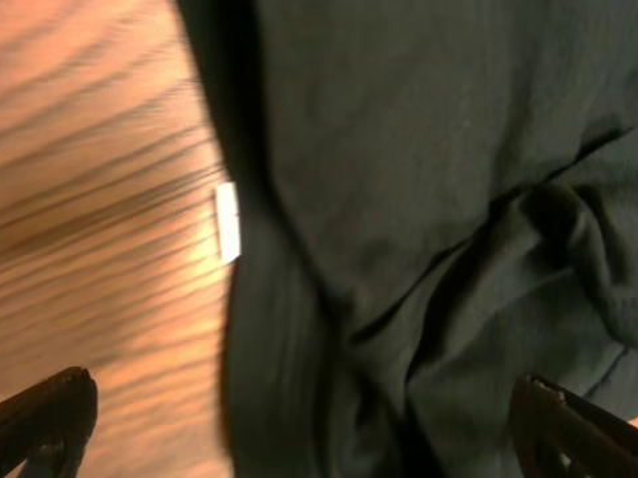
Q: In the wrist image, what vertical offset does the black cloth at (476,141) have from the end effector's pointing axis? No need to be exact.
A: Up 0.03 meters.
Q: Given the gripper's current pointing direction, how far ahead of the fingertips is the black cloth? No need to be exact.
A: 0.10 meters.
Q: Which side would I find the black cloth on relative to my fingers, left or right?
A: Right.
